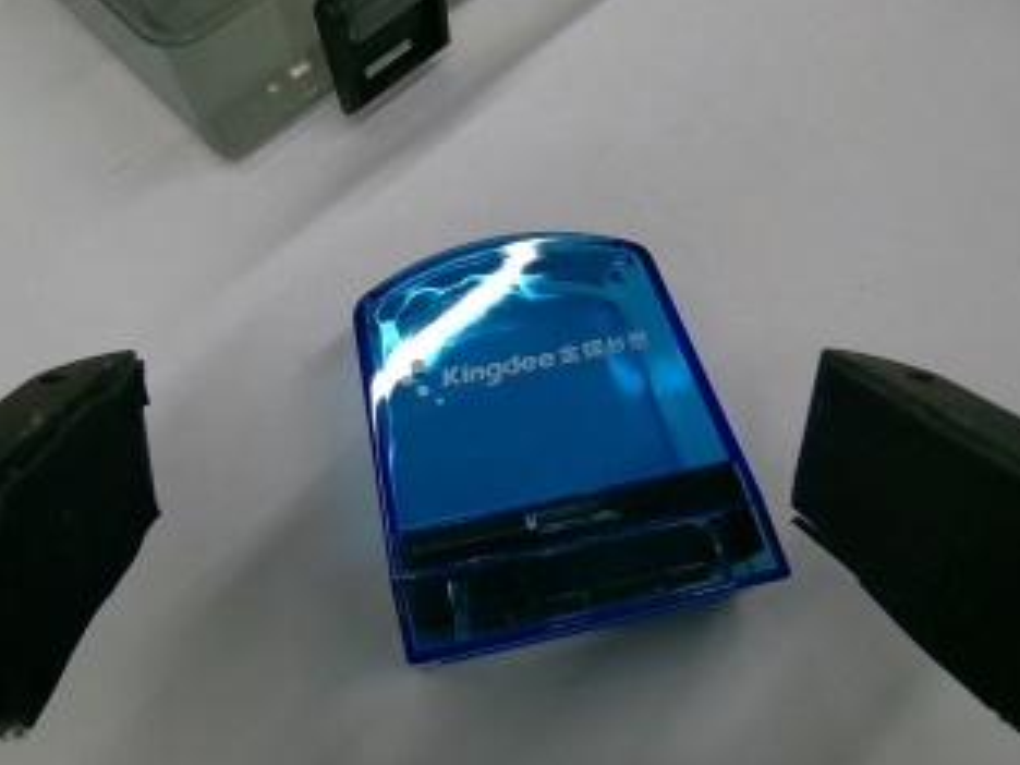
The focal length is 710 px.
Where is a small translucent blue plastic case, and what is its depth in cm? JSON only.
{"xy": [573, 518], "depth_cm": 9.3}
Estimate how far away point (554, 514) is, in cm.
9.3
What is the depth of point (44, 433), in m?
0.072
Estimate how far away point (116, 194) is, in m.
0.142
